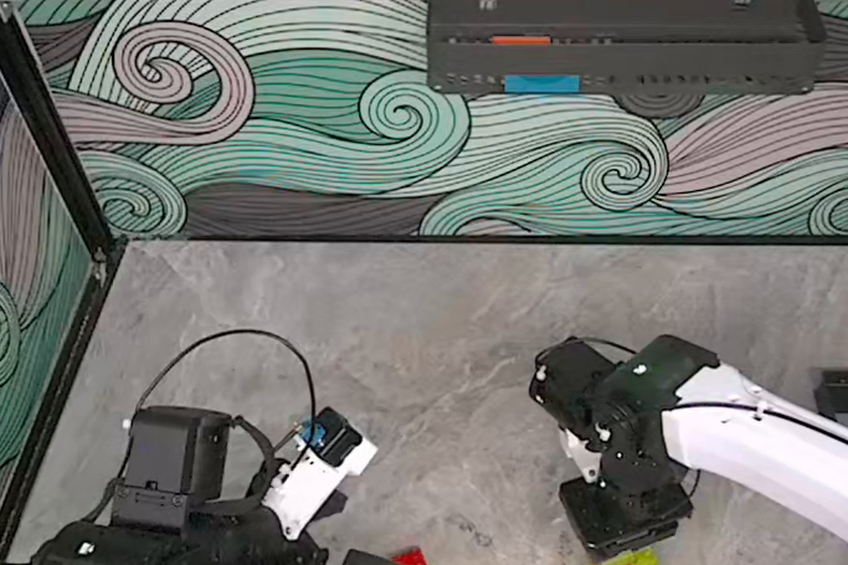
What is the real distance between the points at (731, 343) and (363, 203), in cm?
51.9
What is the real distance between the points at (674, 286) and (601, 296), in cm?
9.9
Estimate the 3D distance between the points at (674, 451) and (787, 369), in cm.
53.5
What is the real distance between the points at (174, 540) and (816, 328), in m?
0.855
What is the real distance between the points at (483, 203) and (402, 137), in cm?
13.9
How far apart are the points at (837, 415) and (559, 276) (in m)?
0.389
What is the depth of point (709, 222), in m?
1.261
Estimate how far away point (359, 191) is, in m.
1.230
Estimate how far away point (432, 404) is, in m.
1.065
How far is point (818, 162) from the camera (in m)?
1.183
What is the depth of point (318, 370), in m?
1.104
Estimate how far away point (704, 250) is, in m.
1.260
